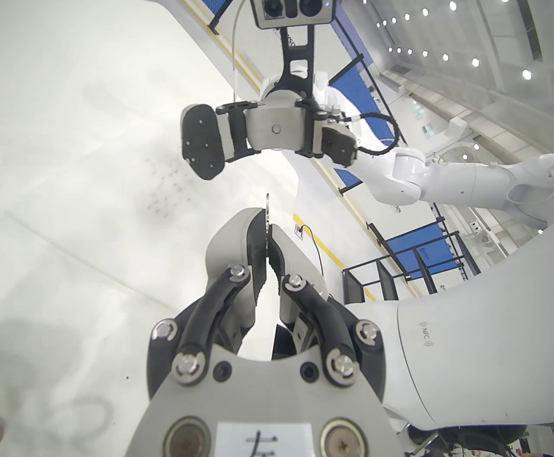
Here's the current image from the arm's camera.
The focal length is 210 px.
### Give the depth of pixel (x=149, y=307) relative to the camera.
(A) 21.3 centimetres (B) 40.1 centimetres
A

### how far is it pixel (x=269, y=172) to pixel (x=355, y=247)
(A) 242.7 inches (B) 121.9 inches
B

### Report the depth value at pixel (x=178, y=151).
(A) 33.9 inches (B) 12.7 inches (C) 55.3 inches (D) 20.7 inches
B

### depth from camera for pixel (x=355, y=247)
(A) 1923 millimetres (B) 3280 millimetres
B

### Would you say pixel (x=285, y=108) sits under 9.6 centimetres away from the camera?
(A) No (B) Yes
A

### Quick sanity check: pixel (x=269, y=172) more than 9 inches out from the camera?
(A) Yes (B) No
A

